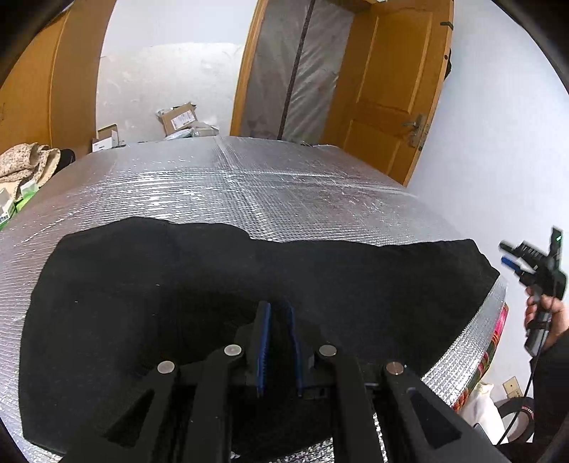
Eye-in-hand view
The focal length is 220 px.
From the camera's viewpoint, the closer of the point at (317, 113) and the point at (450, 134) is the point at (450, 134).
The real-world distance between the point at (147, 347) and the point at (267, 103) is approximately 178.1 centimeters.
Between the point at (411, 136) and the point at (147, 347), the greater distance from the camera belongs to the point at (411, 136).
